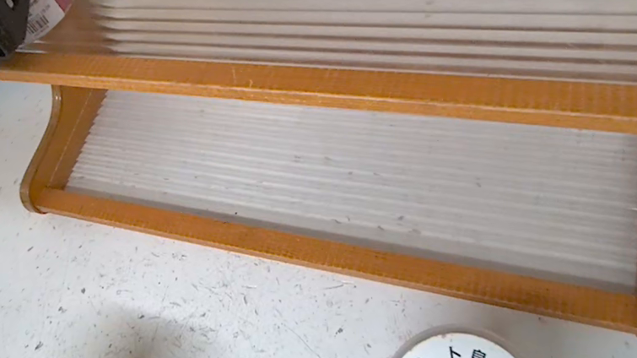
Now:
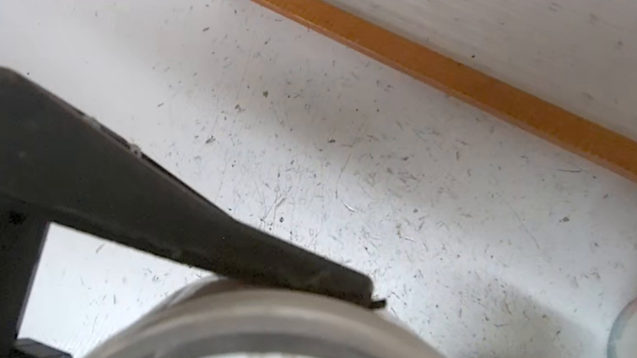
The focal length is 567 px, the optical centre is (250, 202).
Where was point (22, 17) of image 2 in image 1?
out of view
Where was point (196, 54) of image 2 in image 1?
[23, 272]
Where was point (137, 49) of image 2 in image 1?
out of view
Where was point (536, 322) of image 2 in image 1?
out of view
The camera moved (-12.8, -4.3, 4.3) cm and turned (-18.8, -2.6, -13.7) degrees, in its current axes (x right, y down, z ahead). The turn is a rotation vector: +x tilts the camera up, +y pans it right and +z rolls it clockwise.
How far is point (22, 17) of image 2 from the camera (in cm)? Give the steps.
In image 1: out of view, so can't triangulate
Depth ~ 52.6 cm
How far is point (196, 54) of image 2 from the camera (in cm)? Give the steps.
In image 1: (23, 272)
Lens distortion: small, but non-square pixels can throw off triangulation
Depth ~ 46.7 cm
